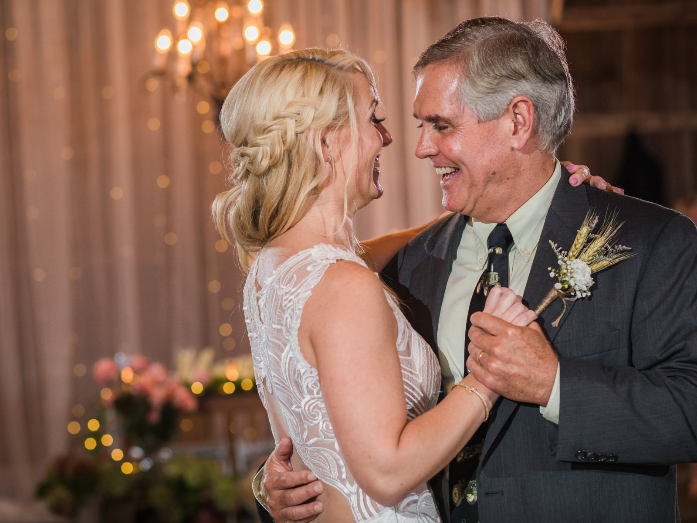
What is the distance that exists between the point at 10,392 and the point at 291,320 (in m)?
5.30

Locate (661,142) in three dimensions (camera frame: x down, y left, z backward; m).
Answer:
(-1.03, -2.70, -6.45)

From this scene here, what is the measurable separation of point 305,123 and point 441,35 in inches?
209

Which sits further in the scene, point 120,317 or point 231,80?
point 120,317

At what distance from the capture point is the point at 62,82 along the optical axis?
6282 millimetres

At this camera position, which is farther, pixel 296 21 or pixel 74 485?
pixel 296 21

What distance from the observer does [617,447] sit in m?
1.67

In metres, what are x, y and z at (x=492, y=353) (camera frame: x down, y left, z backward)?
(0.21, -0.33, -1.69)

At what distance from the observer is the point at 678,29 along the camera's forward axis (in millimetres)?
6408

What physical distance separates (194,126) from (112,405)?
9.23ft

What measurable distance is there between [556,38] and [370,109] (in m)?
0.70

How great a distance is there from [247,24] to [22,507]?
13.5ft

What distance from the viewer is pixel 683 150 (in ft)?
21.1

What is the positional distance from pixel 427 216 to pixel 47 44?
11.5ft

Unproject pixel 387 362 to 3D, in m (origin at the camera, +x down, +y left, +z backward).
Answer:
(0.20, -0.08, -1.51)

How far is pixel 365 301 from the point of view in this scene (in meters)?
1.54

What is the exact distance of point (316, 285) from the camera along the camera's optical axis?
1606 millimetres

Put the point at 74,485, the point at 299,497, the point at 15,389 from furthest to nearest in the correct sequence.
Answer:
the point at 15,389, the point at 74,485, the point at 299,497

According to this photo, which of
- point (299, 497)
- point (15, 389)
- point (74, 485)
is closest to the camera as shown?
point (299, 497)

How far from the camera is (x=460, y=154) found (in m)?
2.09

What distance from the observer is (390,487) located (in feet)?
4.89

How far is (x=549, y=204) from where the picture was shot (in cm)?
206
